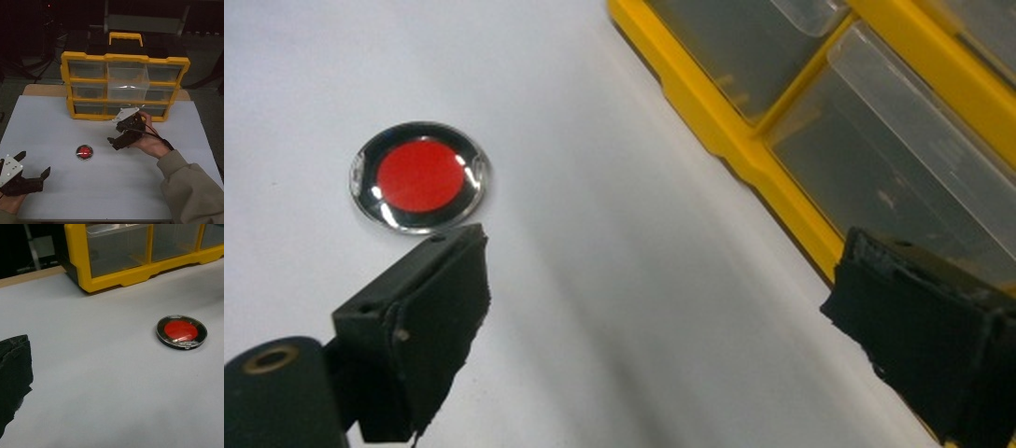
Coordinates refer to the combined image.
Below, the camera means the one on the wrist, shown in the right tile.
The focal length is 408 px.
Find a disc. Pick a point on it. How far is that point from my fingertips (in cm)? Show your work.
Where the fingertips would meet: pixel (651, 246), depth ≈ 11.2 cm
Disc: pixel (421, 176), depth ≈ 19.8 cm
Forward = object depth - fingertip depth = 19.8 - 11.2 = 8.6 cm
Right of the fingertips ≈ -10.6 cm
Down from the fingertips ≈ -2.9 cm
Straight-line distance = √(forward² + right² + down²) = √(8.6² + (-10.6)² + (-2.9)²) = 14.0 cm
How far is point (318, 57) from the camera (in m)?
0.222
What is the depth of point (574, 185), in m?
0.222
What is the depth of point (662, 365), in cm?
19.3
